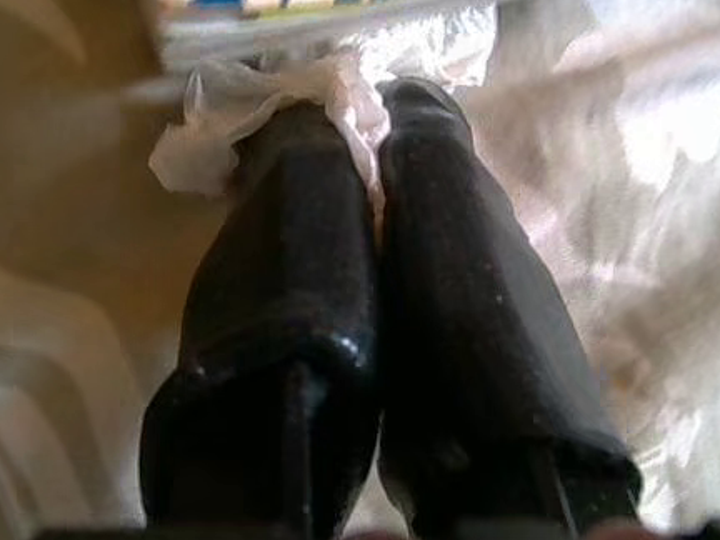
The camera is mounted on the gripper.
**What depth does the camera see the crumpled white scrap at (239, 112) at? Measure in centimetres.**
Roughly 8.7 cm from the viewpoint.

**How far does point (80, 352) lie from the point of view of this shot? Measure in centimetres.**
I'd estimate 9.1 cm.

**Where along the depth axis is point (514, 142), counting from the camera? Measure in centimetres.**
11.2 cm, roughly.

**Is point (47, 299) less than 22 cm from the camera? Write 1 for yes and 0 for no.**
1

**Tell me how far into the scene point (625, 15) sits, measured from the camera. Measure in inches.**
That's 4.6 in.

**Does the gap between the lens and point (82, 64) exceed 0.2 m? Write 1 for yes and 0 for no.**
0

